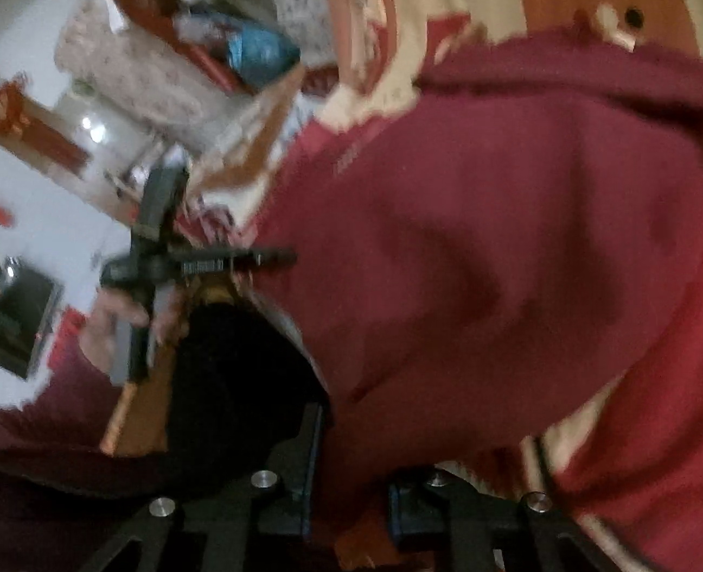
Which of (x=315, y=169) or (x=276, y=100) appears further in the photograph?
(x=276, y=100)

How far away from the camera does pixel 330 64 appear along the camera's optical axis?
644mm

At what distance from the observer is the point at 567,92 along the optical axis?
19.2cm

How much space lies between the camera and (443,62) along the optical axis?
0.335 meters

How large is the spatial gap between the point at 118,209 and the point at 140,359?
171.3cm

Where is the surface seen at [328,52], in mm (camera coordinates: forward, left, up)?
(717, 52, 617)

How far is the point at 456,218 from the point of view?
0.206m

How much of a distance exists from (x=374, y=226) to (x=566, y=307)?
161 millimetres

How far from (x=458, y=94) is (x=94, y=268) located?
6.393ft

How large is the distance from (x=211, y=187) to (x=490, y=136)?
546 mm

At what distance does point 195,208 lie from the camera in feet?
2.027

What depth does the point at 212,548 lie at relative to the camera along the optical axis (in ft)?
0.151

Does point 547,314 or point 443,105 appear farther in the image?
point 443,105

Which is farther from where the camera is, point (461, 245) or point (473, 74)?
point (473, 74)

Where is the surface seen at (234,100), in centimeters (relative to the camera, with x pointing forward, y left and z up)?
(123.2, 49.4, 82.6)

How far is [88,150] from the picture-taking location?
131.2cm

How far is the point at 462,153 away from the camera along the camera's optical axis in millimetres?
236

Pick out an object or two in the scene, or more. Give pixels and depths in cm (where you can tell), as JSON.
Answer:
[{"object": "bedspread", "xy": [664, 487]}, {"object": "blue bag", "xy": [257, 52], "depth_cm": 90.1}, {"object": "dark screen", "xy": [18, 319]}]
